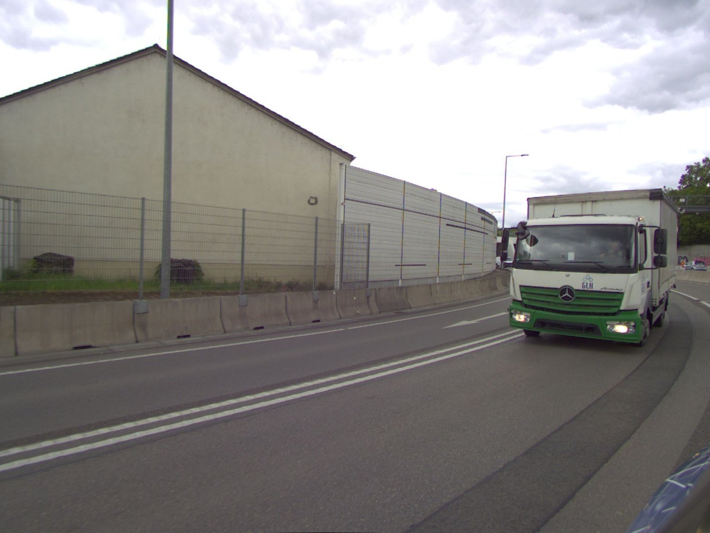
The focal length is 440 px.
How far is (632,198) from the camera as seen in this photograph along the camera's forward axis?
9.52m

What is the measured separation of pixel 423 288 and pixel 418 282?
98.7 inches

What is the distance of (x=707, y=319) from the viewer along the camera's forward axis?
1278 centimetres

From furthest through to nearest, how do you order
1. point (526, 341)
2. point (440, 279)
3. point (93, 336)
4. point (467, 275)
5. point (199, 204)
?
point (467, 275)
point (440, 279)
point (199, 204)
point (526, 341)
point (93, 336)

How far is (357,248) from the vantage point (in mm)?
15920

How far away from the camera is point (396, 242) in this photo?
18092mm

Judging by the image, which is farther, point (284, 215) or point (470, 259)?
point (470, 259)

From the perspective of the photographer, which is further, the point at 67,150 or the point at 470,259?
the point at 470,259

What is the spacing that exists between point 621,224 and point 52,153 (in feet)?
57.2

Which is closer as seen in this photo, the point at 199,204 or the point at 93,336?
the point at 93,336

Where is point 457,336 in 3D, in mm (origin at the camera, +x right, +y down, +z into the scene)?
(2211, 1462, 9749)

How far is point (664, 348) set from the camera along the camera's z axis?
27.5 ft

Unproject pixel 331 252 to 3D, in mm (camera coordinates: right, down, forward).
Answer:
(-962, -524, 17588)

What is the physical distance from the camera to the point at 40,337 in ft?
24.9

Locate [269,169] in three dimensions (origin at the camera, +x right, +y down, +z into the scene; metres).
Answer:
(-3.35, -3.65, 16.98)

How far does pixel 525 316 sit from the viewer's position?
30.7 ft

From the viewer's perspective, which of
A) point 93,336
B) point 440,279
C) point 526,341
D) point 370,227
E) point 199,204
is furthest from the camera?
point 440,279

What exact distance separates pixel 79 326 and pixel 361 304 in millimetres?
8219

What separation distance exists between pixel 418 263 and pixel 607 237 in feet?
34.5

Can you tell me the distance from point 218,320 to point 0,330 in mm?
4117

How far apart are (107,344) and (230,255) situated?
8.68 metres

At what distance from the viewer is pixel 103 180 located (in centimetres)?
1559

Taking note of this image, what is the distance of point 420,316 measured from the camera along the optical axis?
13.9 meters
